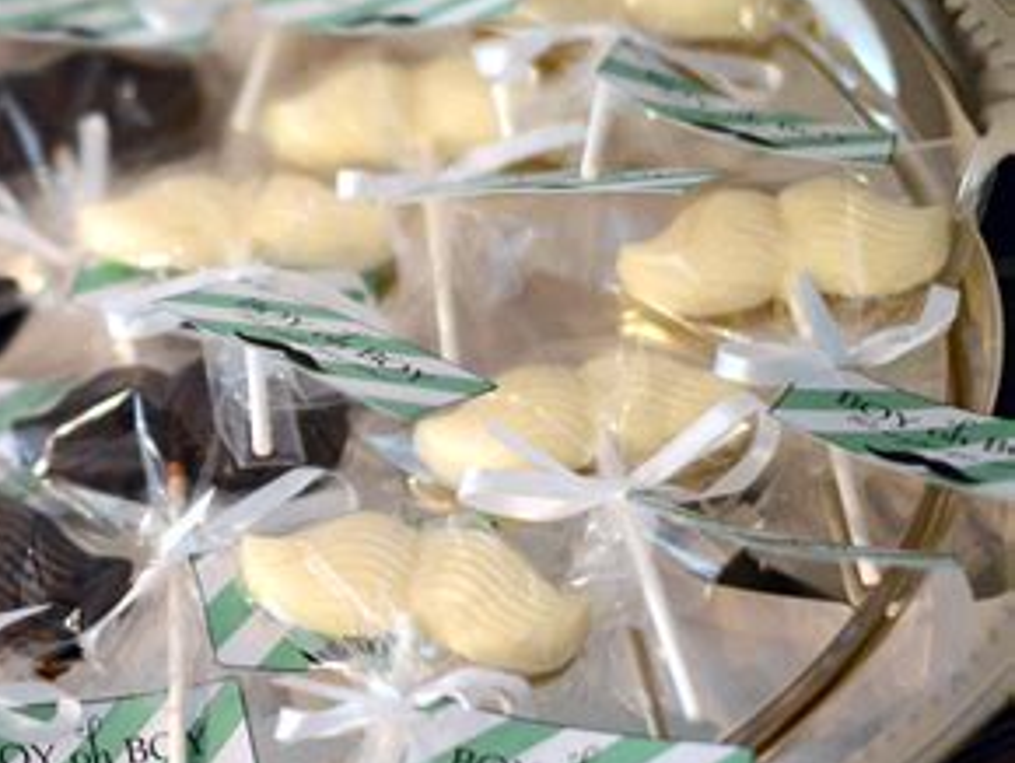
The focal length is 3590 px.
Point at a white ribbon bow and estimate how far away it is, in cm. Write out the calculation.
Pixel: (621, 488)
Edges: (463, 502), (775, 442)
Span in pixels = √((775 - 463)² + (502 - 442)²) = 318 px
Physical span ≈ 7.1 cm
Distance = focal length × physical span / span in pixels = 3590 × 7.1 / 318 = 80.2 cm
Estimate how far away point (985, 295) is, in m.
0.86
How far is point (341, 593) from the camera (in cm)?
78.9
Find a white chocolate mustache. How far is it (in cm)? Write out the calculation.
Pixel: (418, 586)
Edges: (239, 554), (586, 624)
Span in pixels = √((586 - 239)² + (624 - 554)²) = 354 px
Physical span ≈ 7.8 cm
Distance = focal length × physical span / span in pixels = 3590 × 7.8 / 354 = 79.1 cm
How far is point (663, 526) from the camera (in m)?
0.81
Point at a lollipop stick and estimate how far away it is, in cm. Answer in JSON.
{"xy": [176, 649], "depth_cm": 80.0}
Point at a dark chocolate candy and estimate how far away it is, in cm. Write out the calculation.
Pixel: (166, 432)
Edges: (15, 432), (344, 439)
Span in pixels = √((344 - 15)² + (439 - 432)²) = 329 px
Physical span ≈ 7.8 cm
Distance = focal length × physical span / span in pixels = 3590 × 7.8 / 329 = 85.1 cm
